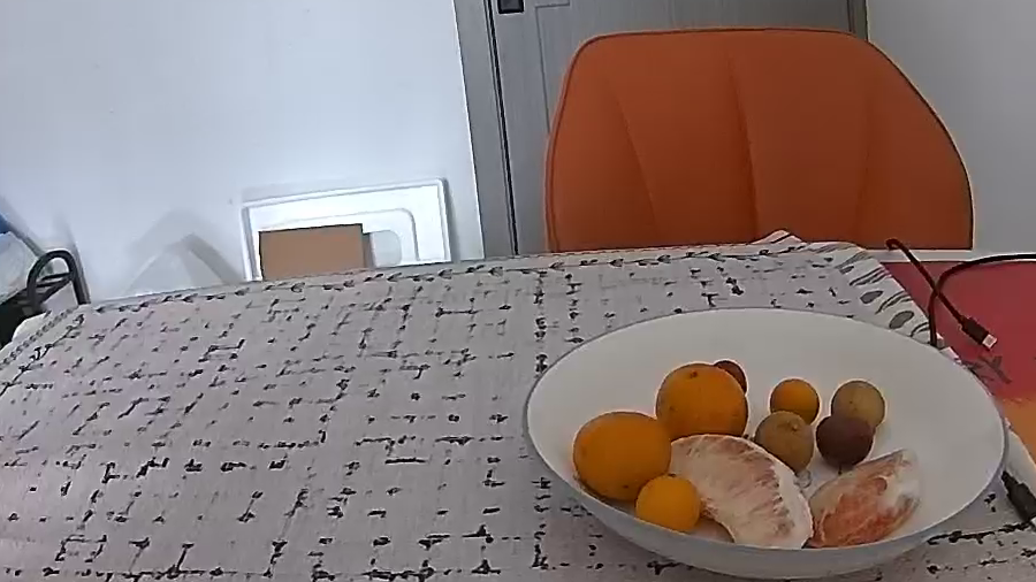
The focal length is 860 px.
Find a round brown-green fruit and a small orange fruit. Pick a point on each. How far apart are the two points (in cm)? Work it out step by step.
Round brown-green fruit: at (858, 399), depth ≈ 35.1 cm
Small orange fruit: at (622, 451), depth ≈ 32.8 cm
Offset across the image ≈ 12.0 cm
Depth offset = 35.1 - 32.8 = 2.3 cm
Distance = √(offset across the image² + depth offset²) = √(12.0² + 2.3²) = 12.2 cm
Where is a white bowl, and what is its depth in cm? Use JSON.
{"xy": [942, 415], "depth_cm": 32.9}
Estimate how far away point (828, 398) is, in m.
0.381
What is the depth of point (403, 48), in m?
1.722
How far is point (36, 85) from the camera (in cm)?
184.1
